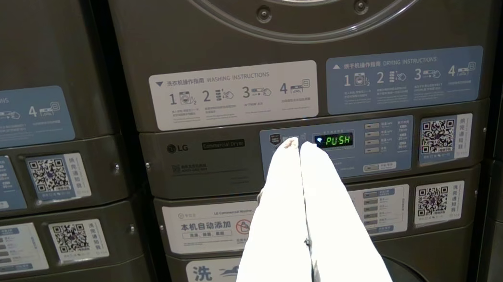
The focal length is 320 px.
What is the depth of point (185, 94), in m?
0.53
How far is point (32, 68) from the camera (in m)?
0.51
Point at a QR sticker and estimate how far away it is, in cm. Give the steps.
Location: (78, 239)
Edges: (55, 243), (103, 237)
Size in pixels = √((103 - 55)² + (243 - 237)²) = 48 px
Physical size ≈ 9.3 cm
Distance = focal length × physical size / size in pixels = 320 × 9.3 / 48 = 62.0 cm
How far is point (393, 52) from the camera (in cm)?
52.7
